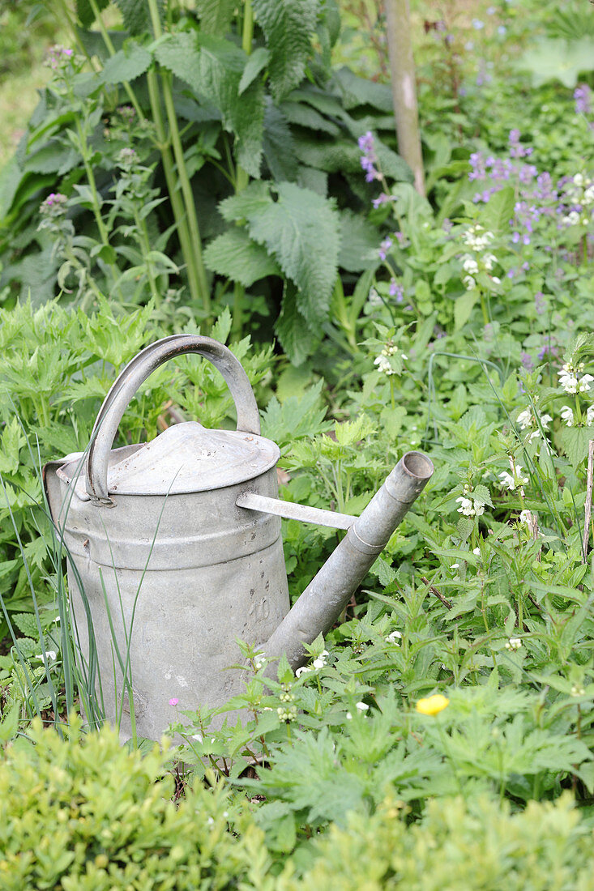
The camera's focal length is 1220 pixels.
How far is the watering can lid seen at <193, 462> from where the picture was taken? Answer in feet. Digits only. 4.1
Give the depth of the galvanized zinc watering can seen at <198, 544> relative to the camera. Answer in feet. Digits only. 4.0
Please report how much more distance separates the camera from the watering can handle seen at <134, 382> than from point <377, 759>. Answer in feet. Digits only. 0.7
